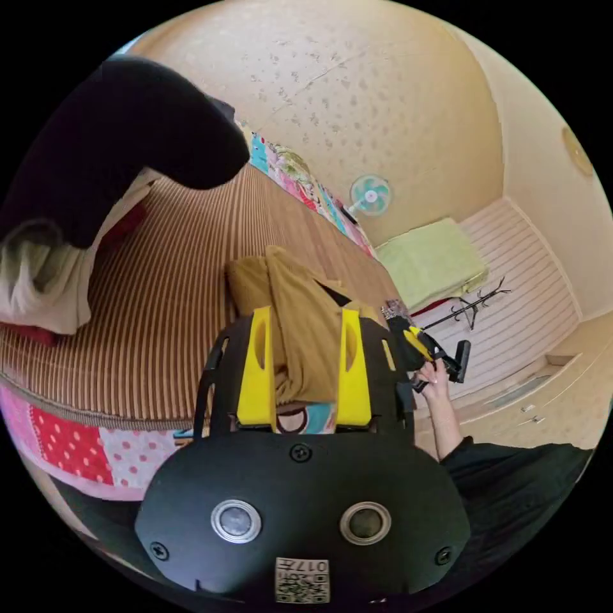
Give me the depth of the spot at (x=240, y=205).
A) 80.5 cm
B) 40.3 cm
B
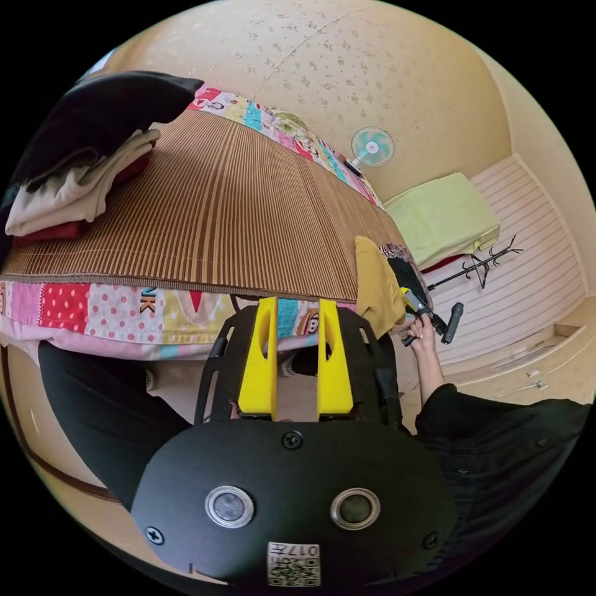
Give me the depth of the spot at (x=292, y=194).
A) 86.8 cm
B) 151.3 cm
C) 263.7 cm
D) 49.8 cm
D
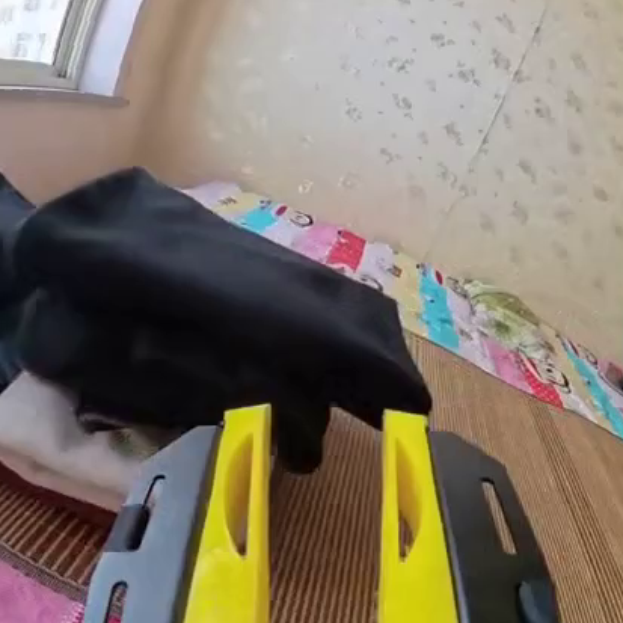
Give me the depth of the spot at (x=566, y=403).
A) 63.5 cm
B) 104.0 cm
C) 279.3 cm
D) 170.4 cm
B
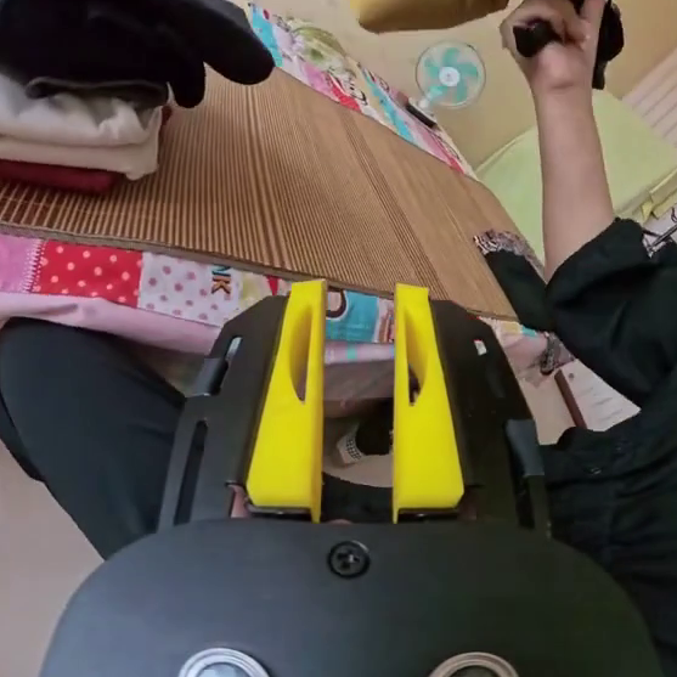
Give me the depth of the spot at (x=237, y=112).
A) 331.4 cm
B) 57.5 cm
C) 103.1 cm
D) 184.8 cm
B
